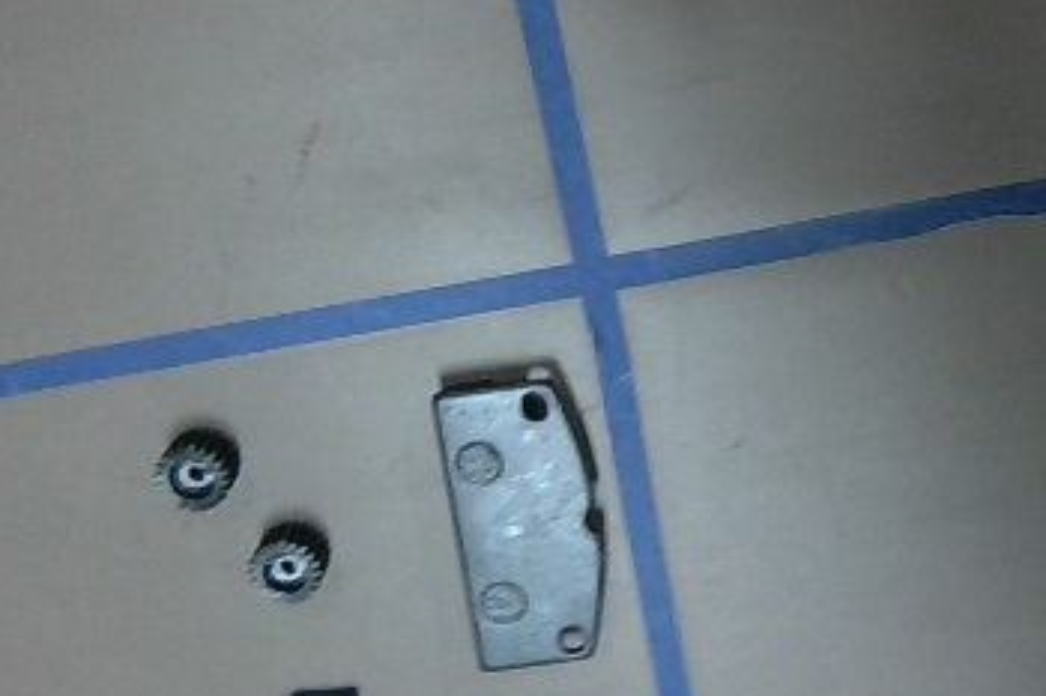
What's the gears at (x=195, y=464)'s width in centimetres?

2.2

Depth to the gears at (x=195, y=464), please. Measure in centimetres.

39.8

